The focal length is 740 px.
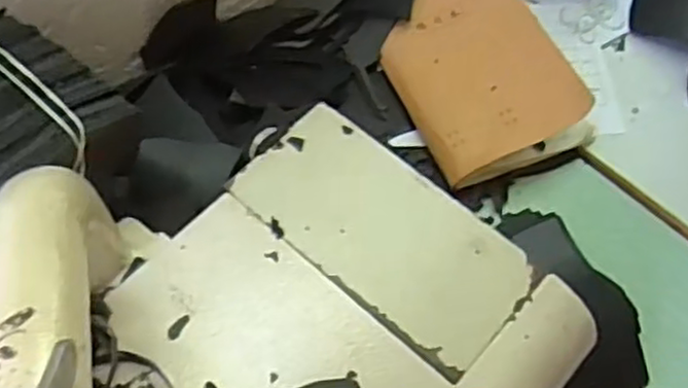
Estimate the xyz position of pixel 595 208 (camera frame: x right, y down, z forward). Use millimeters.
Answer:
(207, 12, 609)

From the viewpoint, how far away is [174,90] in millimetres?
576

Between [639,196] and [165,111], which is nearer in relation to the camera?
[165,111]

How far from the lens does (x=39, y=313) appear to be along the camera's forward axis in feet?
0.939

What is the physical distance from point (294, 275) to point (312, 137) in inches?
3.81

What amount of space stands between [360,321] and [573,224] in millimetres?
268

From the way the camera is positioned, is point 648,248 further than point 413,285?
Yes

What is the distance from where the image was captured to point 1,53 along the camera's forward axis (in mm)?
426

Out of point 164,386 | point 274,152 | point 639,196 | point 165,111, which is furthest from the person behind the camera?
point 639,196

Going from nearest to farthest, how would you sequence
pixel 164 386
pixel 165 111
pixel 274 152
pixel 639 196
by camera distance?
1. pixel 164 386
2. pixel 274 152
3. pixel 165 111
4. pixel 639 196

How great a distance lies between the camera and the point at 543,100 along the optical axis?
0.611 meters

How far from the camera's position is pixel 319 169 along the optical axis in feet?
1.513

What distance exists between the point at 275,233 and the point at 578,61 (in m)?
0.401

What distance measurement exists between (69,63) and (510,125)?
344 mm

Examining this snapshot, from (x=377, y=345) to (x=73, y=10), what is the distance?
0.333 metres

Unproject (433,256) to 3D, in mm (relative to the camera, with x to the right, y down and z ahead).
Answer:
(52, 37, 432)

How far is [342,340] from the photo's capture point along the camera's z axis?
15.86 inches

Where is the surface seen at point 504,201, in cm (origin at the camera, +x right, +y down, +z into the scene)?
(13.5, 0.6, 62.5)

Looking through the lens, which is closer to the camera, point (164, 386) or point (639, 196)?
point (164, 386)

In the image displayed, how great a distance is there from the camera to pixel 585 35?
2.330ft

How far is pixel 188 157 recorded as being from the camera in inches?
21.82

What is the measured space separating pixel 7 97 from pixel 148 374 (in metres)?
0.171

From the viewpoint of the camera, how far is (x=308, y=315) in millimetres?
410
